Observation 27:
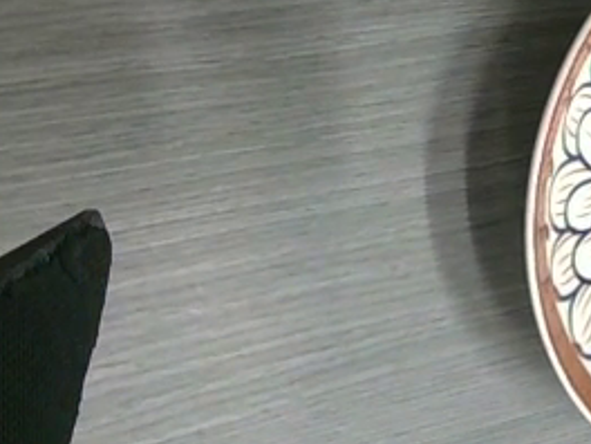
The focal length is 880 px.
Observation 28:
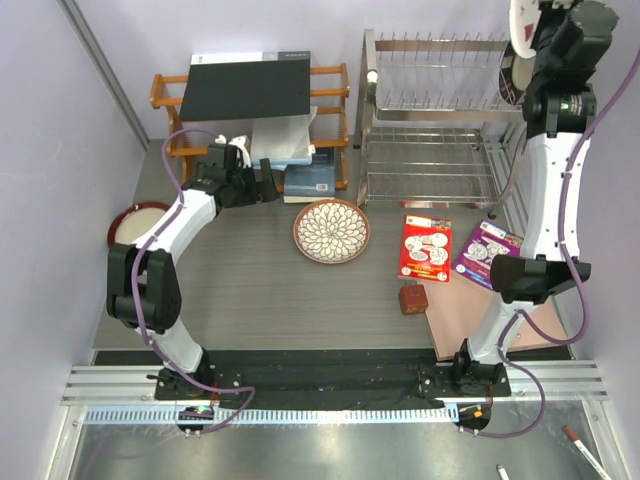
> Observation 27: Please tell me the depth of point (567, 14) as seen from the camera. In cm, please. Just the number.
29
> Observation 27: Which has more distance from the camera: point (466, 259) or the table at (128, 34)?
point (466, 259)
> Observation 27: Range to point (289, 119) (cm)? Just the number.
27
